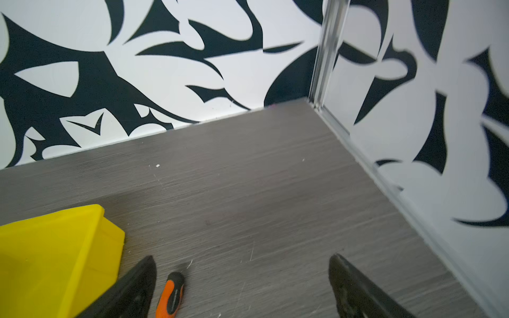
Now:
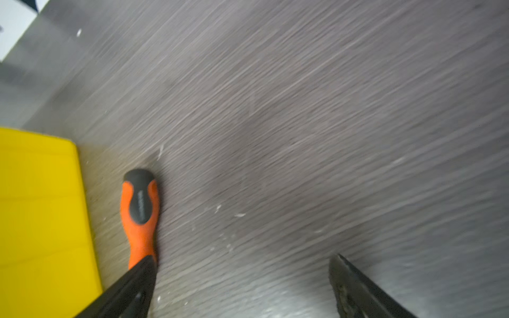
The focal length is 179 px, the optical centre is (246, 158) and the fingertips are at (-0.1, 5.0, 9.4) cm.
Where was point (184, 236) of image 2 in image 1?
out of view
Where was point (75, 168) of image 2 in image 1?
[120, 254]
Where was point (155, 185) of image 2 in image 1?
[183, 287]
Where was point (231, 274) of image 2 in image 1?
out of view
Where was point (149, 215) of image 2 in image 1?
[175, 309]
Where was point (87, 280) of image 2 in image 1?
out of view
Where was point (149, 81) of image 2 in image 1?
[195, 216]
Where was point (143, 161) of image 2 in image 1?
[175, 266]
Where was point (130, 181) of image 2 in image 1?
[172, 280]
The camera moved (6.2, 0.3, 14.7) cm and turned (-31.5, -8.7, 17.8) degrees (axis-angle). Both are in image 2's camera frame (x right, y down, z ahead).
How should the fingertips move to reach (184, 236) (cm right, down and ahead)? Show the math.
Match in image 1: out of view, so can't triangulate
Estimated depth ≈ 14.1 cm
Right of the camera ≈ -4.9 cm
Down from the camera ≈ 5.8 cm
From the fingertips = (right, down, depth) − fingertips = (-4.9, 5.8, 14.1) − (-0.1, 5.0, 9.4) = (-4.8, 0.8, 4.7) cm
Would closing now pinch that exact spot? no
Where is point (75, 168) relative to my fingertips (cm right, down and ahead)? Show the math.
Match in image 1: (120, 254)
Lens distortion: small
Corrected for the turn = (120, 254) rotated by (31.5, 8.7, -17.8) degrees = (185, 168)
Disparity in x = 185 − 75 = 110 px
Pixels from centre = 185 − 246 = -61 px
Depth = (focal length × move right − pixels from centre × move ahead) ÷ disparity = (179 × 6.2 − (-61) × 14.7) ÷ 110 = (1109.8 − (-896.7)) ÷ 110 = 2006.5 ÷ 110 = 18.2 cm
Right of the camera = (x − centre x) × depth ÷ focal length = (75 − 246) × 18.2 ÷ 179 = -17.4 cm
Down from the camera = (y − centre y) × depth ÷ focal length = (168 − 158) × 18.2 ÷ 179 = 1.0 cm
From the fingertips = (right, down, depth) − fingertips = (-17.4, 1.0, 18.2) − (-0.1, 5.0, 9.4) = (-17.3, -4.0, 8.8) cm
Would closing now pinch that exact spot? no
